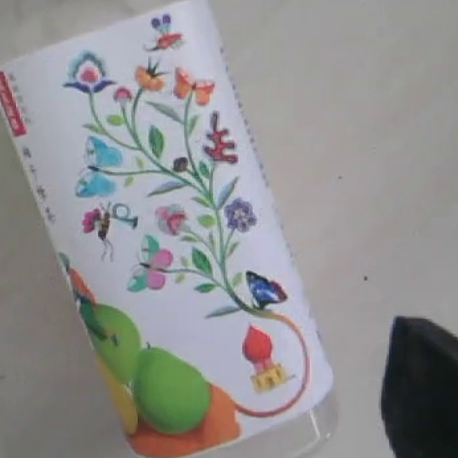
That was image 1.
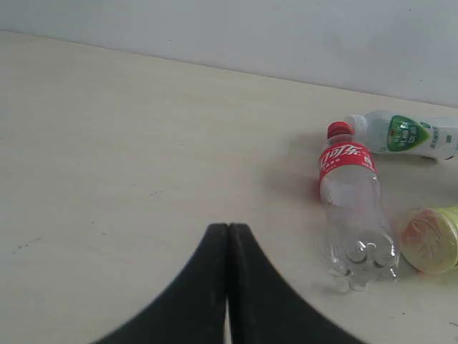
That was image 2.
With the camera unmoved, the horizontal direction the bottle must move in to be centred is left.
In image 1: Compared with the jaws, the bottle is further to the left in the image.
